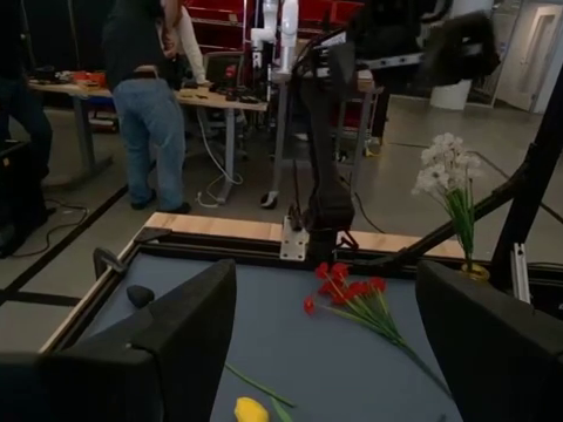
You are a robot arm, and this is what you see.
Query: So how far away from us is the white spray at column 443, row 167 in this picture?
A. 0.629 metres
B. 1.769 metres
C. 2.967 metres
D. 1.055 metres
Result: A
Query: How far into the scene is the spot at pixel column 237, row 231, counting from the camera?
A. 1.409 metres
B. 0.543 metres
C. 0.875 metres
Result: C
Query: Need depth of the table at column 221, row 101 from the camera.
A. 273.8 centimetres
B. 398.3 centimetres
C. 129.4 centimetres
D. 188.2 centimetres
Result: A
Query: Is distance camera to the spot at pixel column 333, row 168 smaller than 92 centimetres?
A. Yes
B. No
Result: A
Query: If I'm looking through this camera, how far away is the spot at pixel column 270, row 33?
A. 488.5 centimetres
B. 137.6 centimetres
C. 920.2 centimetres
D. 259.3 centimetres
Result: D
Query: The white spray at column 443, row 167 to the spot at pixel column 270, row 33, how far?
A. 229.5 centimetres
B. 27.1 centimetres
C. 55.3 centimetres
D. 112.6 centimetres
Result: A
